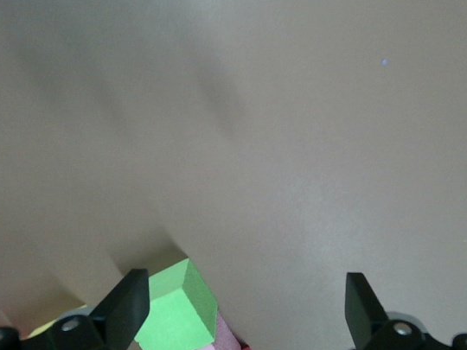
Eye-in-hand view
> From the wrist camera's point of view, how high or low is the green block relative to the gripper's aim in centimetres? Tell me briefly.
Target offset 8.9 cm down.
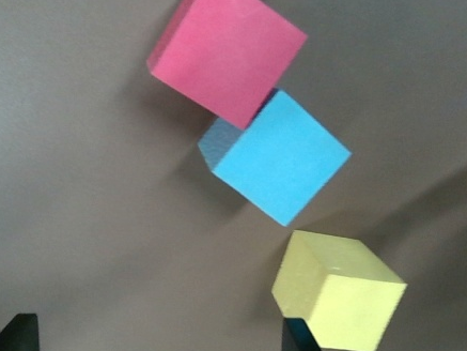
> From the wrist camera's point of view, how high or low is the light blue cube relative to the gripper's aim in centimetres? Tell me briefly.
Target offset 6.8 cm up.
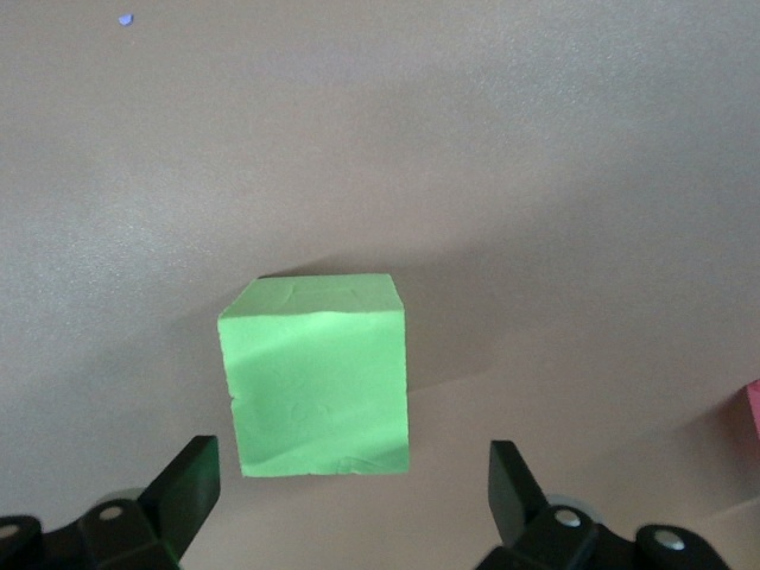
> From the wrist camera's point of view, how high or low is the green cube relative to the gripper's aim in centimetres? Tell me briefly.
Target offset 4.4 cm up.
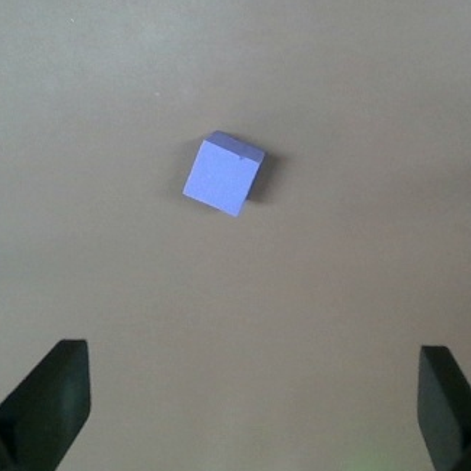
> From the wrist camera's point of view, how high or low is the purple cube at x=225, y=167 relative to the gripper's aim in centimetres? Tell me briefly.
Target offset 2.4 cm up.
